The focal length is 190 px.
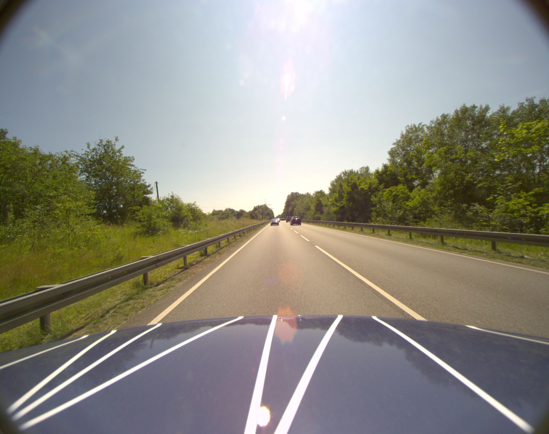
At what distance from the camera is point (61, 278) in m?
4.60

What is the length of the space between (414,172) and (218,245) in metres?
26.3

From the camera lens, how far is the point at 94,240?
7.97 m

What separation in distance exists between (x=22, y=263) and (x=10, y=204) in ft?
13.9

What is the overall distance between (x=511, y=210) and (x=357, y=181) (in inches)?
570

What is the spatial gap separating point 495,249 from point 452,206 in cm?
1206

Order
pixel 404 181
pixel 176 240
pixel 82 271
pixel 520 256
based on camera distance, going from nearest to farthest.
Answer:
pixel 82 271
pixel 520 256
pixel 176 240
pixel 404 181

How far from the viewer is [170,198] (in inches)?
589

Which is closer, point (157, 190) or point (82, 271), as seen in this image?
point (82, 271)

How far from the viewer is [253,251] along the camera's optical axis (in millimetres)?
9573

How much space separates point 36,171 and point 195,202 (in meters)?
9.91

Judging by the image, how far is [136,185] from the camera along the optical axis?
1969 centimetres

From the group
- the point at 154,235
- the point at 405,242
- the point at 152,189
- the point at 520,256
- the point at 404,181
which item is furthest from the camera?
the point at 404,181

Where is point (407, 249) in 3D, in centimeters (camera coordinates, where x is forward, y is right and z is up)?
(865, 591, -134)

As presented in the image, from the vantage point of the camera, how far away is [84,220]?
1140 centimetres

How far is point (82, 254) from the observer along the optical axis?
22.2ft

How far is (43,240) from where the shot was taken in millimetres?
6802

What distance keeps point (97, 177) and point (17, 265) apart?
15.0 meters

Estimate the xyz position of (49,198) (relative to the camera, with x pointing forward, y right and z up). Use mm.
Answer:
(8957, -10502, 981)

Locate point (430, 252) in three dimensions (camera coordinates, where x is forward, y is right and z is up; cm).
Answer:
(762, 612, -133)

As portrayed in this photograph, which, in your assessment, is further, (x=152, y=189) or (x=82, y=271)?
(x=152, y=189)

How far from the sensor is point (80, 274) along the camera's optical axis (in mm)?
5476

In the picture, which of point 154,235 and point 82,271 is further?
point 154,235
